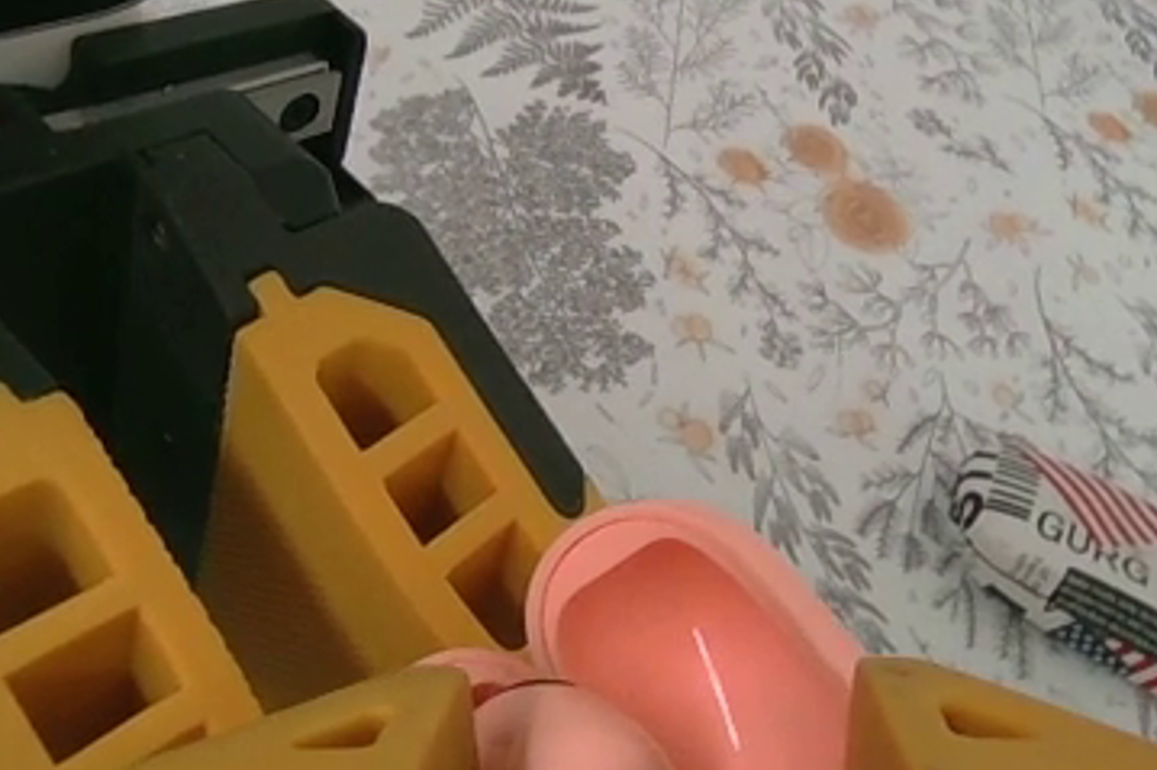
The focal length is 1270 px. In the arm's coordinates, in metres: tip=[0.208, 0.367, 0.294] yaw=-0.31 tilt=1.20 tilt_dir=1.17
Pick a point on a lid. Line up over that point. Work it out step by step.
Lid: at (700, 671)
Where the gripper would land: (658, 733)
Offset right in the image ≈ 0.005 m
Offset up in the image ≈ 0.008 m
Image right, in the arm's axes = (cos(yaw), sin(yaw)) = (cos(-0.31), sin(-0.31)) = (0.952, -0.305)
Image up, in the arm's axes = (-sin(yaw), cos(yaw)) = (0.305, 0.952)
Move = offset right × image right + offset up × image up = 0.005 × (0.952, -0.305) + 0.008 × (0.305, 0.952) = (0.007, 0.006) m
Goal = tip + move = (0.208, 0.367) + (0.007, 0.006) = (0.215, 0.373) m
Length of the move = √(0.007² + 0.006²) = 0.009 m
Lined up before moving (within 0.02 m)? 0.009 < 0.02, so yes
